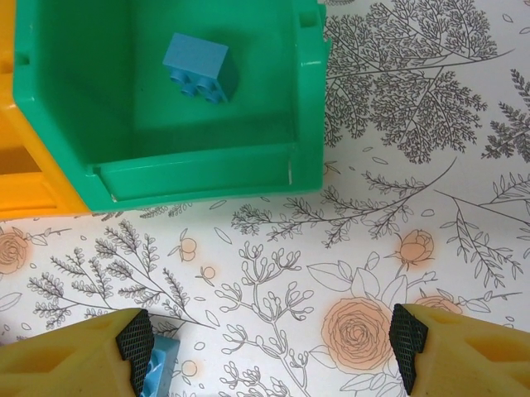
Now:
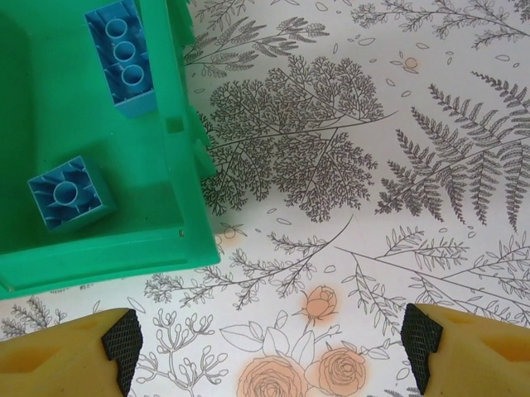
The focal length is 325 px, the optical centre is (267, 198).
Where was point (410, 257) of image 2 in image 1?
[520, 206]
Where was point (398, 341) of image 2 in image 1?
[502, 295]
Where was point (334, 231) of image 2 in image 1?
[435, 173]
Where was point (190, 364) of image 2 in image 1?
[274, 298]
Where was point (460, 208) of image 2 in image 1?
out of view
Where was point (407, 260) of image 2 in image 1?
[516, 209]
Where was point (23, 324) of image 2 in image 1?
[114, 245]
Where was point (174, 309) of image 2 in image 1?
[261, 242]
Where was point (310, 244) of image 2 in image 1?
[407, 185]
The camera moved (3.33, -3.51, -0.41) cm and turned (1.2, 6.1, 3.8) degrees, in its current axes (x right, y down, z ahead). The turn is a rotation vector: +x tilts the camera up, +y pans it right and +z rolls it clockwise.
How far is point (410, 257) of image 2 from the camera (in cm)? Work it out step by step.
In image 1: (520, 206)
Lens distortion: small
With the camera's turn undone = (520, 206) rotated by (-1.2, -6.1, -3.8) degrees = (469, 198)
Shift in x = 469 - 410 = 59 px
Pixels from centre = 469 - 267 = 202 px
Depth = (focal length × move right - pixels from centre × move ahead) / shift = (325 × 3.33 - 202 × (-0.41)) / 59 = (1082.25 - (-82.82)) / 59 = 1165.07 / 59 = 19.7 cm
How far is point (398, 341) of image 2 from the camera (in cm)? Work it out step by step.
In image 1: (502, 295)
Lens distortion: small
With the camera's turn undone = (502, 295) rotated by (-1.2, -6.1, -3.8) degrees = (460, 282)
Shift in x = 460 - 398 = 62 px
Pixels from centre = 460 - 267 = 193 px
Depth = (focal length × move right - pixels from centre × move ahead) / shift = (325 × 3.33 - 193 × (-0.41)) / 62 = (1082.25 - (-79.13)) / 62 = 1161.38 / 62 = 18.7 cm
